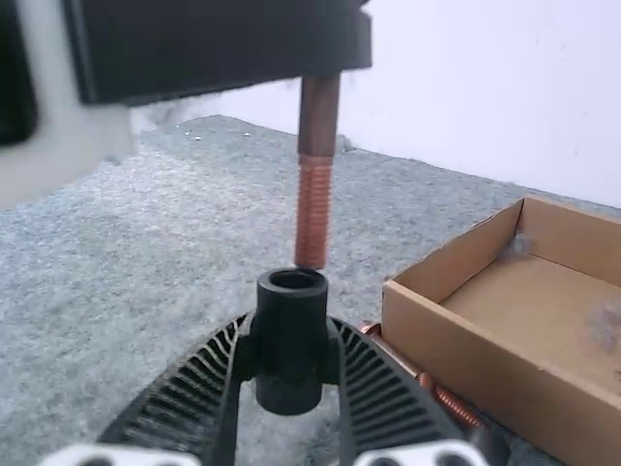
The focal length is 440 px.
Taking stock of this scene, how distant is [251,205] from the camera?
0.389 meters

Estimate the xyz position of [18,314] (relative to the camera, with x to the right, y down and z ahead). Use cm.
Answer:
(-17.7, 4.7, 25.7)

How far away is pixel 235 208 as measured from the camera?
38.5cm

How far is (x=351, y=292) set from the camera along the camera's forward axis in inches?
10.71

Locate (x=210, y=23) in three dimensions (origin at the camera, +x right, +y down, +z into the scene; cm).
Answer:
(-1.6, -3.1, 6.4)

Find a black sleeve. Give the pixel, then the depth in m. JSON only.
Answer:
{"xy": [289, 321], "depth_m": 0.109}

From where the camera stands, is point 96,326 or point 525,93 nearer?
point 96,326

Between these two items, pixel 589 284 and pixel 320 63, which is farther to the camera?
pixel 589 284

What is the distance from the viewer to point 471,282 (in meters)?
0.277

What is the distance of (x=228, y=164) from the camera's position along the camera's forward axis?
0.487m

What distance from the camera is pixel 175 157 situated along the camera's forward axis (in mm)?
506

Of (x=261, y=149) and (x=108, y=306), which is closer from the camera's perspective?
(x=108, y=306)

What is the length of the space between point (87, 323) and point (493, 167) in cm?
37.2

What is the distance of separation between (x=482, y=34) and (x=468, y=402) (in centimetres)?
33.4

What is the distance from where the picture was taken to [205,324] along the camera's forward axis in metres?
0.247

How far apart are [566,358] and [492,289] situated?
0.061 m

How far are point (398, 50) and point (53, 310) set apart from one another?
1.271 ft

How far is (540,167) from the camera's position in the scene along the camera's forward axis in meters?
0.404
